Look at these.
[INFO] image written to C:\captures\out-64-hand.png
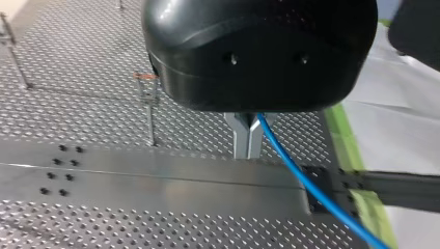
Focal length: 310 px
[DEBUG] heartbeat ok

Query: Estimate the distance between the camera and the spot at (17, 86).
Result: ~66.8 centimeters
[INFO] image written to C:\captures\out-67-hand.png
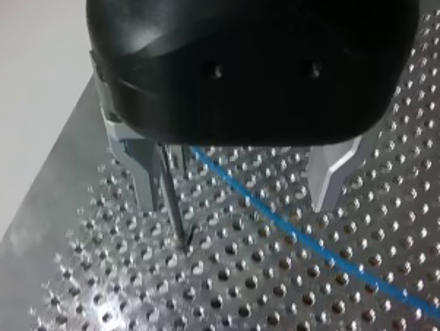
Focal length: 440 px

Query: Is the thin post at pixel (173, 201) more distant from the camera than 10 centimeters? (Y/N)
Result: Y
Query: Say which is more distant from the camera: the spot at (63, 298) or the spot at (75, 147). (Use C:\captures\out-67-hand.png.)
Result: The spot at (75, 147)
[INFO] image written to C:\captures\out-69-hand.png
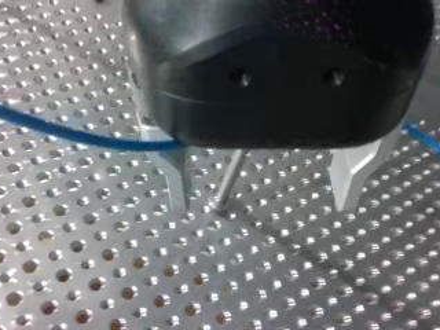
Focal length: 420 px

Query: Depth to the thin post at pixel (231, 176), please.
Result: ~27.2 centimeters
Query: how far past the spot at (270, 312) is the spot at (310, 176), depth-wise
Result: ~6.7 centimeters
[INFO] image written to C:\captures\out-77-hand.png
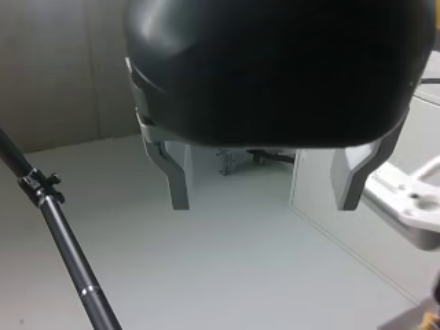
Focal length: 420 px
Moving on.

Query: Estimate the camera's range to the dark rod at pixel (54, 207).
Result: ~72.4 centimeters
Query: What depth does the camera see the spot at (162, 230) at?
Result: ~174.5 centimeters
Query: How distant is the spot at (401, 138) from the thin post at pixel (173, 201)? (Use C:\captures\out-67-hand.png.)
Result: ~20.6 centimeters
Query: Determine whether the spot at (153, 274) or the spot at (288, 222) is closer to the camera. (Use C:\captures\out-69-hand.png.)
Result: The spot at (153, 274)
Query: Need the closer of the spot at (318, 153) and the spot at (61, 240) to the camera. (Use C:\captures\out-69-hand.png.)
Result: The spot at (61, 240)
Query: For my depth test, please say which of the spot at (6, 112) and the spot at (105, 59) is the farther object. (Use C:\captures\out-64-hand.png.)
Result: The spot at (105, 59)
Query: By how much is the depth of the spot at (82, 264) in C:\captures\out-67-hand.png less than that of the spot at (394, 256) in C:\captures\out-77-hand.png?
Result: 114.0 centimeters
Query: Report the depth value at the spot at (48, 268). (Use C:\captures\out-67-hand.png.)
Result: ~32.7 centimeters
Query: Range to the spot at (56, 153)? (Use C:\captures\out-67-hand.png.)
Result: ~38.1 centimeters
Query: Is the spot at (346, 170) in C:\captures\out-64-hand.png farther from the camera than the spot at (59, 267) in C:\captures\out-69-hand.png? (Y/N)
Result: Y
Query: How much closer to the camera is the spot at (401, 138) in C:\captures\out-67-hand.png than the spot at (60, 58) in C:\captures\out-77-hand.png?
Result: 167.3 centimeters
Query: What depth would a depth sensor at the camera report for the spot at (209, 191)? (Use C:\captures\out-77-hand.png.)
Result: ~201.7 centimeters
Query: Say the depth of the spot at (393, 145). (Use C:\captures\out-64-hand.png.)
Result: ~68.8 centimeters
